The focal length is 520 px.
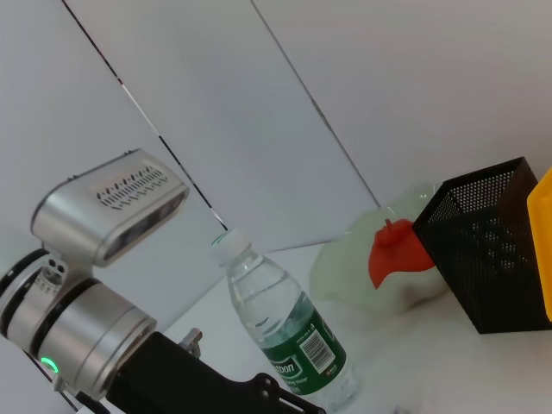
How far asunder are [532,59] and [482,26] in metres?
0.054

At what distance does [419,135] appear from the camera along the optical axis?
1.980 feet

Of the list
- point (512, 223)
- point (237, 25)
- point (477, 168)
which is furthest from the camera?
point (237, 25)

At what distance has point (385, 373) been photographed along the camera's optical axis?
17.99 inches

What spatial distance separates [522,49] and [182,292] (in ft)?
2.354

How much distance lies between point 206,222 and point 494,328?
2.269 ft

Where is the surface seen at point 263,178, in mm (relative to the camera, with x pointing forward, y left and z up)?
(861, 30, 50)

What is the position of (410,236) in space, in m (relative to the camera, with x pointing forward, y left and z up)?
(0.523, -0.129, -0.029)

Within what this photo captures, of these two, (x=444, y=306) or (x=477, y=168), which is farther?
(x=477, y=168)

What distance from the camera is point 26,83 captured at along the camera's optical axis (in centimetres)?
87.7

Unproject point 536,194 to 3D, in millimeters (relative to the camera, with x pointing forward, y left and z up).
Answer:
(313, -151, 8)

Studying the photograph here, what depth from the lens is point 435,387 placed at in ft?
1.329

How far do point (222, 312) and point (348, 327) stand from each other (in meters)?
0.332

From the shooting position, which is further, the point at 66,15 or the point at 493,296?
the point at 66,15

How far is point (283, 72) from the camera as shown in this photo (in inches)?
27.14

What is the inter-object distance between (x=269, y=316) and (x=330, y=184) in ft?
1.185

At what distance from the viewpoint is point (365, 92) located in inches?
24.38

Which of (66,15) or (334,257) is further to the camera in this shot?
(66,15)

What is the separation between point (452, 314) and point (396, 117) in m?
0.244

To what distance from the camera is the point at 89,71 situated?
36.88 inches

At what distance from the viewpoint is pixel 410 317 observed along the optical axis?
51.1 centimetres

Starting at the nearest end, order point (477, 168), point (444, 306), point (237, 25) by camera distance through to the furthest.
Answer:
1. point (444, 306)
2. point (477, 168)
3. point (237, 25)

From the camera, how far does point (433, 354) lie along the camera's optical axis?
44.1 cm
